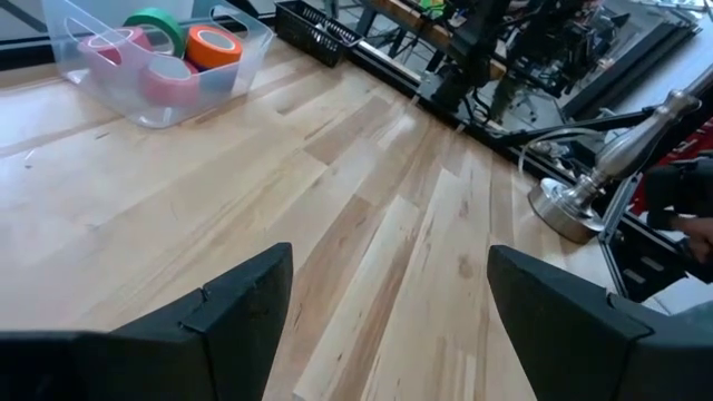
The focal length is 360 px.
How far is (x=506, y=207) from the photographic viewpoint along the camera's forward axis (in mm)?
591

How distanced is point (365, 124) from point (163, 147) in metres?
0.316

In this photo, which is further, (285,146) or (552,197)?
(552,197)

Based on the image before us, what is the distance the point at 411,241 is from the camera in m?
0.413

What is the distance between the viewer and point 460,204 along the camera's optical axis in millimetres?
528

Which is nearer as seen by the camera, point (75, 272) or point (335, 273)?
point (75, 272)

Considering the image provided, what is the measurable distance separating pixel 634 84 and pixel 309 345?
4.785 meters

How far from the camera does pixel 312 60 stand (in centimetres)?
67.1

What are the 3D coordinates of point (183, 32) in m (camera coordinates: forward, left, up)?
(0.413, 0.203, 0.197)

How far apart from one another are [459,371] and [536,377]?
0.833 ft

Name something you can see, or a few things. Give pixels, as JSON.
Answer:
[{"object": "clear box", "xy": [241, 81]}]

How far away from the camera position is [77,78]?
0.346 meters

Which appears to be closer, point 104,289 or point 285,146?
point 104,289

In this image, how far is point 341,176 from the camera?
0.442 metres

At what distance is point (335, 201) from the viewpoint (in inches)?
15.94

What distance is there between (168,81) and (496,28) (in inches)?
22.47

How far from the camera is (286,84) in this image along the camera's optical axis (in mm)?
556

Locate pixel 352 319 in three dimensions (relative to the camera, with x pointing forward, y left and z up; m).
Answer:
(0.301, 0.005, -0.096)
